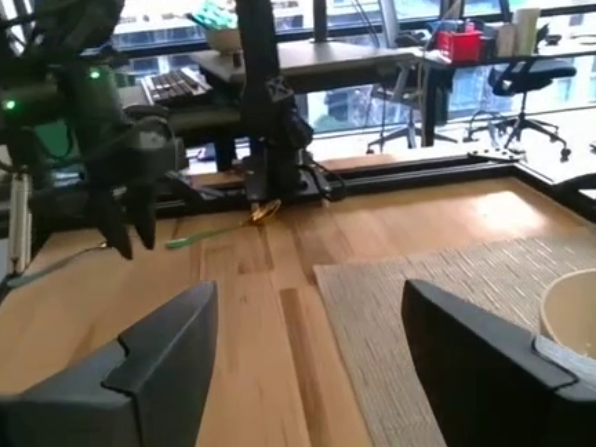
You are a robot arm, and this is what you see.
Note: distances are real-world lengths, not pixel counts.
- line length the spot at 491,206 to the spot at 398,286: 24.9 centimetres.
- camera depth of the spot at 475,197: 67.9 centimetres.
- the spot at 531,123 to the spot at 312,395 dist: 384.0 centimetres.
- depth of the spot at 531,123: 360.4 centimetres.
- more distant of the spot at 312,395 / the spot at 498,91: The spot at 498,91.
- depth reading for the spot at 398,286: 48.6 centimetres.
